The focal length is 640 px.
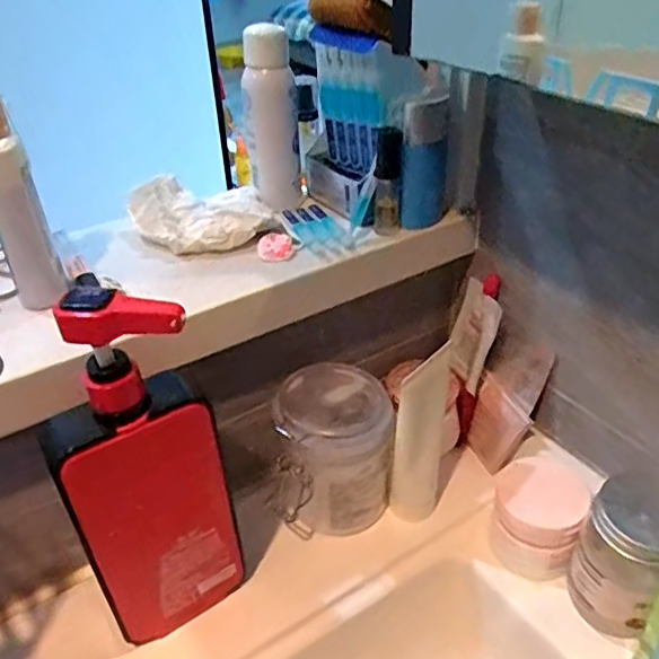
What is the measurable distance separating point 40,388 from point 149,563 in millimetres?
136

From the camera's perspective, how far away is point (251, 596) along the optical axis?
19.79 inches

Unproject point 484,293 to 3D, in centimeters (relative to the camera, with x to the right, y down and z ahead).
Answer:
(14.0, -3.2, 58.0)

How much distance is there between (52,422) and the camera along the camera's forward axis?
40.9 cm

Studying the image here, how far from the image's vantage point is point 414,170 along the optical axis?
512mm

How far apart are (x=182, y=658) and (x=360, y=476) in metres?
0.185

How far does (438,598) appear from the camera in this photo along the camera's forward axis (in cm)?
53.8

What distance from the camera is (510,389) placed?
59.4cm

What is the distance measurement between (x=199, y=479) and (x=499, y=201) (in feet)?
1.100

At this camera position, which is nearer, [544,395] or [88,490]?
[88,490]

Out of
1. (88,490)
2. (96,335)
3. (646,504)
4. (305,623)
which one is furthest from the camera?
(305,623)

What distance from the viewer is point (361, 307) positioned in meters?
0.545

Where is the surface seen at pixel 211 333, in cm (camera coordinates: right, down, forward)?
(-8.4, 0.3, 45.4)

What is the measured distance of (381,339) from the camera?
601 mm

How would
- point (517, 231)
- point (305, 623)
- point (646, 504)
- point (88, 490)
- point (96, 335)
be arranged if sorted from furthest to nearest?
point (517, 231) → point (305, 623) → point (646, 504) → point (88, 490) → point (96, 335)

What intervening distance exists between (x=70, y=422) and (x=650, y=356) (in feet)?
1.339

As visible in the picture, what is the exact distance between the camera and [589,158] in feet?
1.480

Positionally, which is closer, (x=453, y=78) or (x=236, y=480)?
(x=453, y=78)

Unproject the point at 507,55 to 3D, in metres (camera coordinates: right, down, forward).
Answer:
(0.175, -0.270, 0.632)

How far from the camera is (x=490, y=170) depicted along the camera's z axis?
0.536 metres

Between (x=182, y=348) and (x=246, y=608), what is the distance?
0.213m

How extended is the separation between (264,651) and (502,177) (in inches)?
16.21

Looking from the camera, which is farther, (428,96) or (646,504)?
(428,96)
